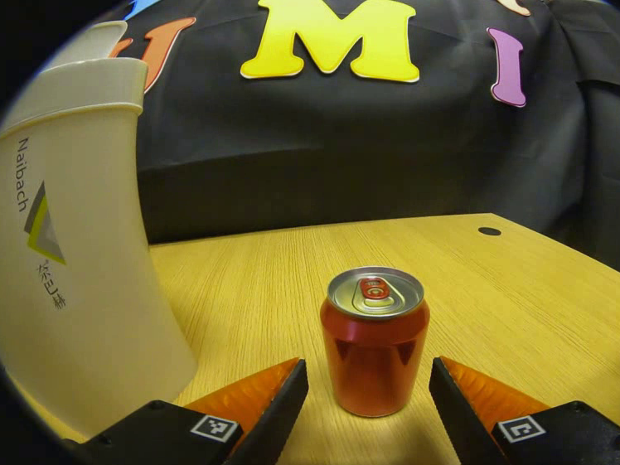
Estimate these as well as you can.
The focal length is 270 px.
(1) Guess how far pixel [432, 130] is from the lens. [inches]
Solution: About 19.1 inches from the camera.
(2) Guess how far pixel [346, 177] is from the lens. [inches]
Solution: About 20.2 inches from the camera.
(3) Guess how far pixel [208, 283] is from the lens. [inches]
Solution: About 14.2 inches from the camera.
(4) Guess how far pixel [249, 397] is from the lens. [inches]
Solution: About 3.8 inches from the camera.
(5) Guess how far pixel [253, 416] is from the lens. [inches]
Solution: About 3.2 inches from the camera.
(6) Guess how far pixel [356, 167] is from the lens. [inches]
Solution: About 19.8 inches from the camera.
